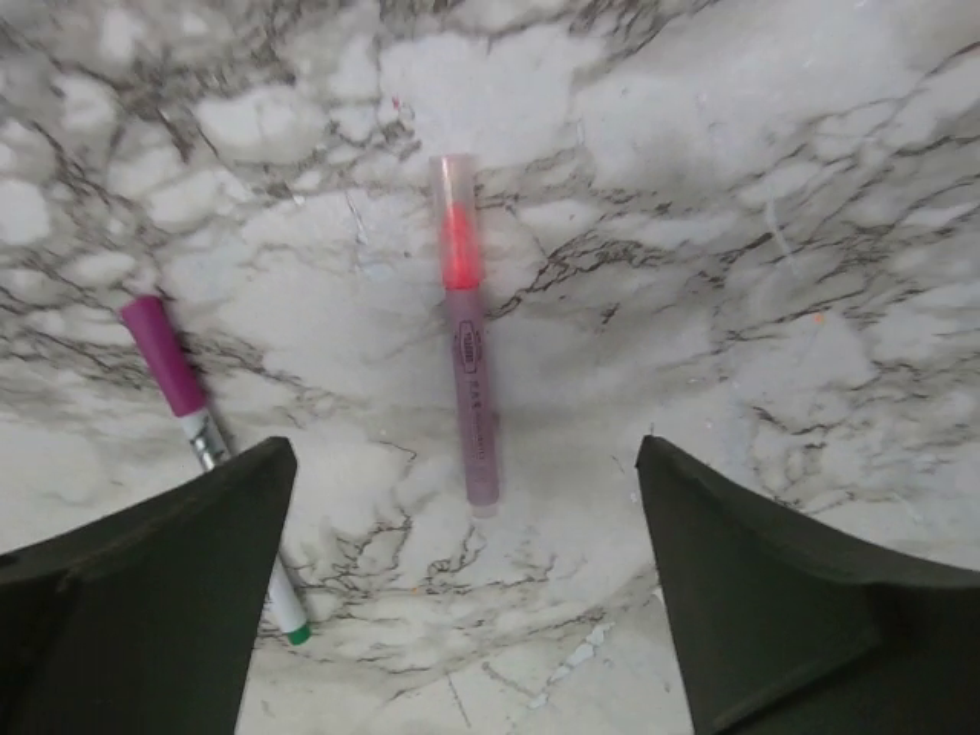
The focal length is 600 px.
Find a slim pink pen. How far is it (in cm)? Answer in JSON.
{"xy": [450, 169], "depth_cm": 18.5}
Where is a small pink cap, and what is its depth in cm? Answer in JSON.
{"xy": [144, 317], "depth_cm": 19.6}
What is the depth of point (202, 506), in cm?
10.1
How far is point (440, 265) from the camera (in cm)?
19.4
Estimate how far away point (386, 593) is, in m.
0.23
